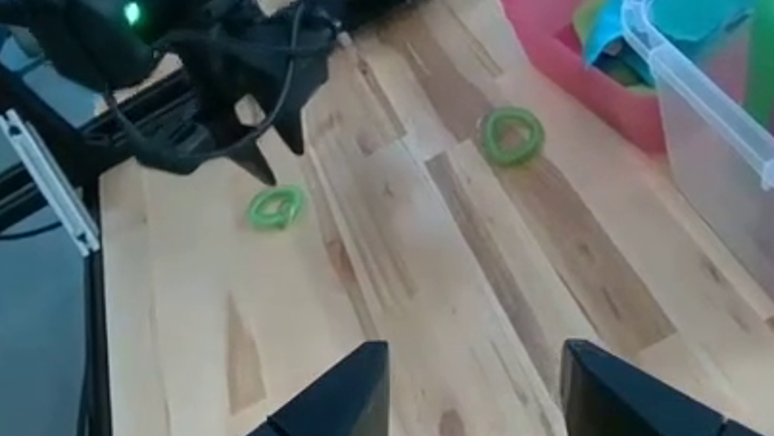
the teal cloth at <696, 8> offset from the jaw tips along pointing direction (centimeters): 28
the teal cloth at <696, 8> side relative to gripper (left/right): right
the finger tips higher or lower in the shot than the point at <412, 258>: lower
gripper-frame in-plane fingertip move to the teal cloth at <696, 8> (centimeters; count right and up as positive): [14, 6]
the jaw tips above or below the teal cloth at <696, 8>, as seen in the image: below
